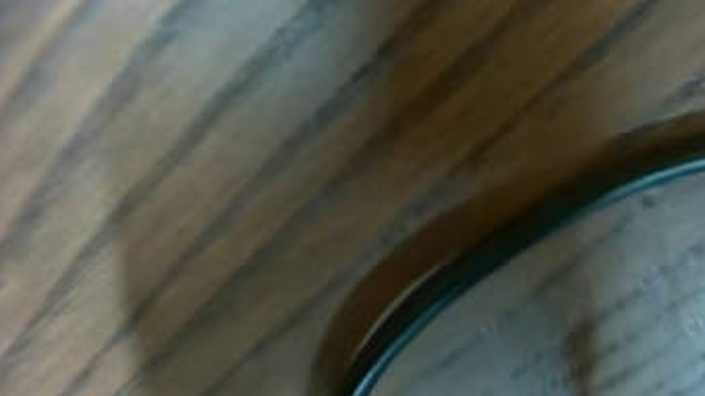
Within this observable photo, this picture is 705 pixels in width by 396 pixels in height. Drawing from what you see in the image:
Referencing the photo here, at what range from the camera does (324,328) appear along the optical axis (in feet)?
0.35

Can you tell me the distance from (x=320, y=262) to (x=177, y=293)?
0.081 feet

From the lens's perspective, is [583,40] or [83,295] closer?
[583,40]

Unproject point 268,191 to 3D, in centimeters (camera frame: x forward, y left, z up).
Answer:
(9.9, 1.2, 0.1)

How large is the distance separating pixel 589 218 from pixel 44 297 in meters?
0.09

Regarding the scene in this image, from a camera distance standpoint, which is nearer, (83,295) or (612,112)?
(612,112)

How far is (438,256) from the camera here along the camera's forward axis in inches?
3.88

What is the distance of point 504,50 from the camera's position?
0.09m

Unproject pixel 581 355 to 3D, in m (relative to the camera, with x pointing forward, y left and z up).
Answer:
(0.101, -0.035, -0.024)

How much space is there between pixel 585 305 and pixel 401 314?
2.7cm

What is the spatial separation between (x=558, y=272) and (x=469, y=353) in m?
0.02

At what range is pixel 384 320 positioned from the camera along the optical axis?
10.4 cm

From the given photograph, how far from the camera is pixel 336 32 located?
8.9 cm

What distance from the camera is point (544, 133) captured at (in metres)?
0.09

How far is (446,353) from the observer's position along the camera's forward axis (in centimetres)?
10.4

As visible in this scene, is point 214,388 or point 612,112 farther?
point 214,388

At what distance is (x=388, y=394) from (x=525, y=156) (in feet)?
0.15

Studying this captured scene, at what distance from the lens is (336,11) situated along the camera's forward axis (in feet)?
0.29

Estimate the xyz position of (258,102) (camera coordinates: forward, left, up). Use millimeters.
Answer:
(94, 13, 13)

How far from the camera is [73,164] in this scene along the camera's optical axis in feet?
0.33
